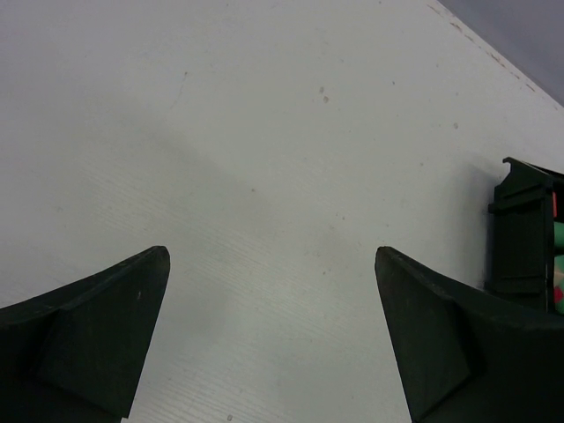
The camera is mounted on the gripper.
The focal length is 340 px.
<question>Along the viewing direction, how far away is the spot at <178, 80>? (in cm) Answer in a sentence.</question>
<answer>Measured from the camera, the spot at <178, 80> is 31.2 cm away.</answer>
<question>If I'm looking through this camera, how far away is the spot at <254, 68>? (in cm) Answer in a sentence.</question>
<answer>The estimated depth of the spot at <254, 68> from the camera is 34.3 cm.</answer>
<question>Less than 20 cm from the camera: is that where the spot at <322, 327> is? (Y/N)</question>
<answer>N</answer>
